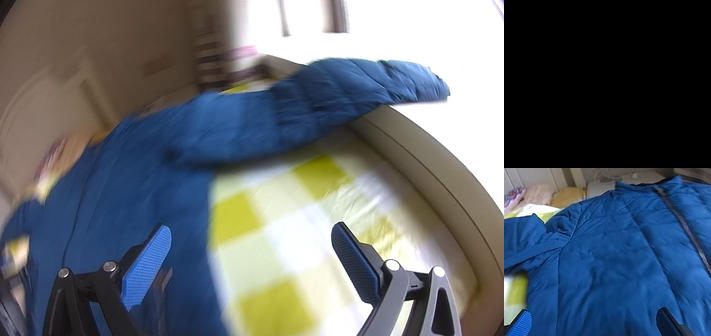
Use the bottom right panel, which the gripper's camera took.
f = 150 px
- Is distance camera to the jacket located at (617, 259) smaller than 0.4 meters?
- yes
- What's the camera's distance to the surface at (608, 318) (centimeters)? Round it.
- ~15 centimeters
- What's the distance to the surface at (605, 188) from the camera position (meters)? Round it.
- ~0.84 meters
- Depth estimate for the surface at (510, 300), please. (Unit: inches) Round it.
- ~8 inches
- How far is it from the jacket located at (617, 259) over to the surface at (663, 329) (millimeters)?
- ~137 millimeters
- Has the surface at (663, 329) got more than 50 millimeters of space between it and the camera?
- yes
